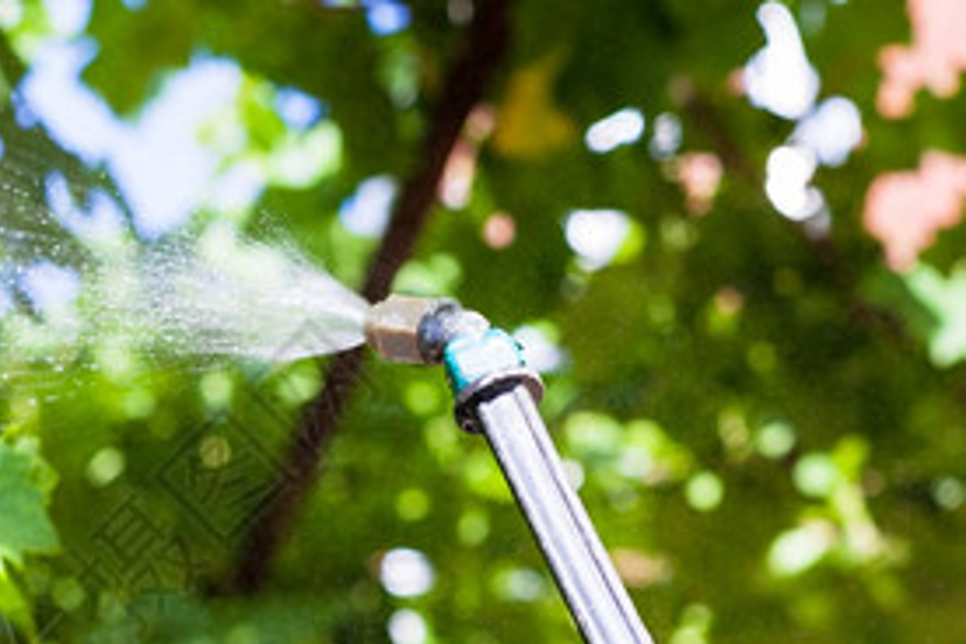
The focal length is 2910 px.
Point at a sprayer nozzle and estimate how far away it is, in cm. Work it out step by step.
Position in the image: (418, 327)
Endpoints: (365, 330), (488, 323)
Span in the image = √((488 - 365)² + (330 - 323)²) = 123 px
Physical span ≈ 3.3 cm
Distance from the camera = focal length · physical span / span in the image = 2910 · 3.3 / 123 = 78.1 cm
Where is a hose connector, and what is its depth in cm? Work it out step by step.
Position in the image: (449, 348)
Endpoints: (372, 306), (540, 393)
Span in the image = √((540 - 372)² + (393 - 306)²) = 189 px
Physical span ≈ 4.8 cm
Distance from the camera = focal length · physical span / span in the image = 2910 · 4.8 / 189 = 73.9 cm
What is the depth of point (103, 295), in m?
0.99
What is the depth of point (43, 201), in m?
1.01
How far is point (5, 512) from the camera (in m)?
0.90
